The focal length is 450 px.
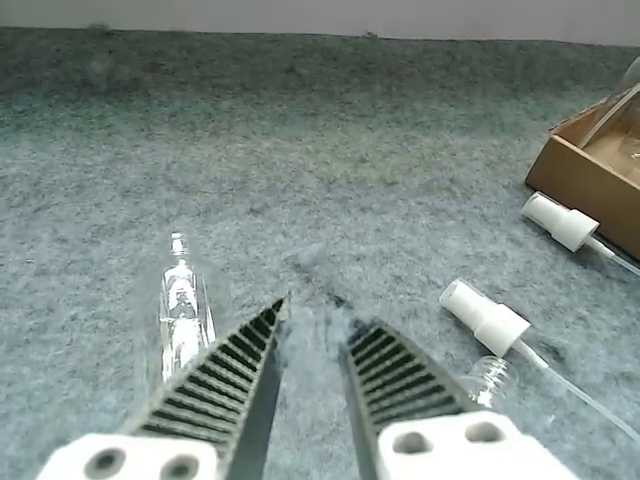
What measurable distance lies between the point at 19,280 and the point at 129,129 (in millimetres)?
129

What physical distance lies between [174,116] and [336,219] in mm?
143

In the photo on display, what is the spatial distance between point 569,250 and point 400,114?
0.533ft

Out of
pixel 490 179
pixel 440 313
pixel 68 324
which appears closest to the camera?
pixel 68 324

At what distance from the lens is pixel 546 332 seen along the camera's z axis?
0.24 meters

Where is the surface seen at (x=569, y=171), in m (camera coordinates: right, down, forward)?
(0.164, -0.043, 0.298)

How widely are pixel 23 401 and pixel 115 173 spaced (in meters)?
0.14

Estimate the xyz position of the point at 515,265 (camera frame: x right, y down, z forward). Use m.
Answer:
(0.118, 0.017, 0.273)

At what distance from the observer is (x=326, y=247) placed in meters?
0.26

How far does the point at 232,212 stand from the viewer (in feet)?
0.88

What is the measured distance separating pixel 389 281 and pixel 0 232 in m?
0.21

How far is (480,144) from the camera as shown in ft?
1.16

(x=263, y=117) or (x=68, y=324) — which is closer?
(x=68, y=324)

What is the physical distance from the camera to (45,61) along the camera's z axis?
0.34 meters

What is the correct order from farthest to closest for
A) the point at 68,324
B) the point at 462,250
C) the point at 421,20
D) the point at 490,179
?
the point at 421,20 > the point at 490,179 > the point at 462,250 > the point at 68,324

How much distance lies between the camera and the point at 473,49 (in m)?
0.46

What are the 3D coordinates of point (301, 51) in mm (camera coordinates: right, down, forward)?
(-17, -168, 410)

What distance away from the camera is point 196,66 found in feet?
1.22

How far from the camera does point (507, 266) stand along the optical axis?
271mm

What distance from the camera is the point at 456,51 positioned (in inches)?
17.86

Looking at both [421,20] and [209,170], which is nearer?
[209,170]

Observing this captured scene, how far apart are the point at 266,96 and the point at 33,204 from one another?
18.2 centimetres

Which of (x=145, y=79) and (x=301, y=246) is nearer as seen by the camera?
(x=301, y=246)
